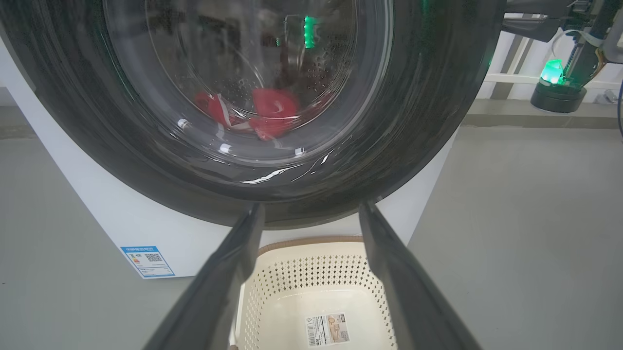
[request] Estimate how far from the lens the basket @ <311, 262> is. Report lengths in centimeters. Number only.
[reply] 50.7
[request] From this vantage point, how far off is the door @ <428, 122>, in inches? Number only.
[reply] 11.6
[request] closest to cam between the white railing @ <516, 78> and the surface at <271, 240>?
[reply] surface at <271, 240>
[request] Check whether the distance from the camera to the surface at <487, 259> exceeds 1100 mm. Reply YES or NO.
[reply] NO
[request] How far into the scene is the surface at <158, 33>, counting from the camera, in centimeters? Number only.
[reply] 30.0
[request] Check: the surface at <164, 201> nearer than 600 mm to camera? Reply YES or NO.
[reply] YES
